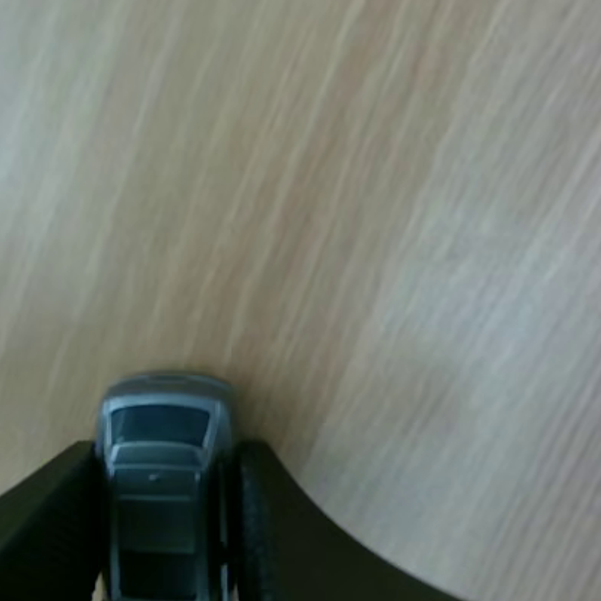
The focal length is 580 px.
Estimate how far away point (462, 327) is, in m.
0.118
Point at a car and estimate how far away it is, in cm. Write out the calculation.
Pixel: (166, 426)
Opposite edges: (106, 516), (228, 515)
Apparent size = sqrt((228 - 106)^2 + (516 - 515)^2) = 122 px
Actual size ≈ 2.2 cm
Depth = focal length * actual size / apparent size = 580 * 2.2 / 122 = 10.5 cm
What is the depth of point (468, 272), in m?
0.116
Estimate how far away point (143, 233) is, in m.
0.120
